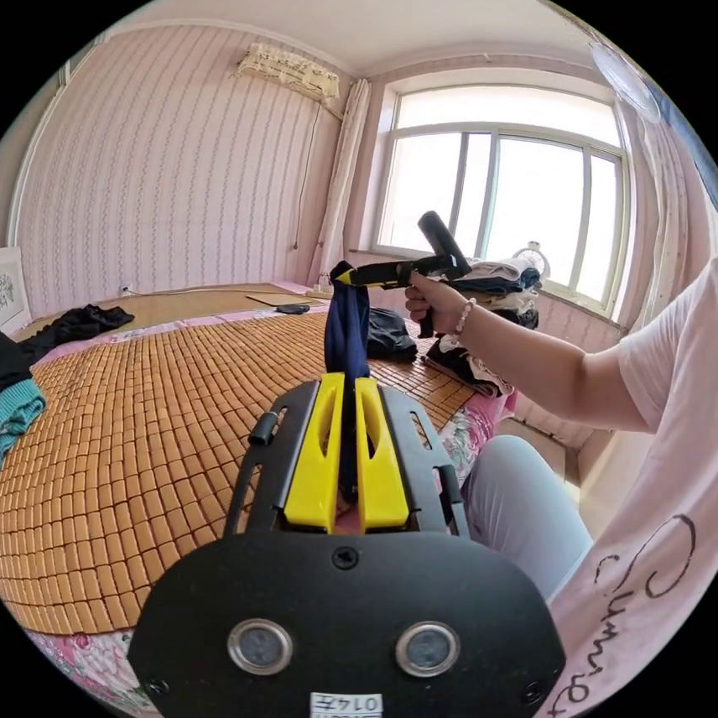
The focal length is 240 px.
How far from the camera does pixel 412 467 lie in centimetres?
7.3

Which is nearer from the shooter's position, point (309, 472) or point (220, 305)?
point (309, 472)

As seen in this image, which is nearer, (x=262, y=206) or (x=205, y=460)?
(x=205, y=460)

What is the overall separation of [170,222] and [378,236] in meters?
1.856

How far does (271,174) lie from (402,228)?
51.29 inches

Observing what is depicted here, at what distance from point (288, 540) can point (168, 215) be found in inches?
83.60

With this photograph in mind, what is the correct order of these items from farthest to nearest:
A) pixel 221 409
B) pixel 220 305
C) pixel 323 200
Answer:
1. pixel 323 200
2. pixel 220 305
3. pixel 221 409

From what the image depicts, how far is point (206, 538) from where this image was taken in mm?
184

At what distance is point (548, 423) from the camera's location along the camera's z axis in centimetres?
137.7

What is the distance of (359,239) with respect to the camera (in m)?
2.132

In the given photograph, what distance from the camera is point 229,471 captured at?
0.282 m

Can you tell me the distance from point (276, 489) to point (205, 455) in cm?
33.1

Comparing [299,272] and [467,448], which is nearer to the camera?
[467,448]

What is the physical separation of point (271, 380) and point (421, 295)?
0.388m

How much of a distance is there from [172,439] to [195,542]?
19.6cm

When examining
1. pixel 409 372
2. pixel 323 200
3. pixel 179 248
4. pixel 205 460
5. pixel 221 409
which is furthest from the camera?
pixel 323 200

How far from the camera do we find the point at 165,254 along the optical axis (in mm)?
1322

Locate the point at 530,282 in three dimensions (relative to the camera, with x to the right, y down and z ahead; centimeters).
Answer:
(53.4, -24.5, 60.4)

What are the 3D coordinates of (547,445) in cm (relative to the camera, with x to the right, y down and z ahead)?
(135.1, 59.6, 129.5)

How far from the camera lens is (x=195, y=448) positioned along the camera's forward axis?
0.304 meters

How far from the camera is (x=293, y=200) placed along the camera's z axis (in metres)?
1.891

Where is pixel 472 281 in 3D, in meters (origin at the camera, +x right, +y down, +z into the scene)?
(0.330, -0.228, 0.624)

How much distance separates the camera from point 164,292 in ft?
4.295
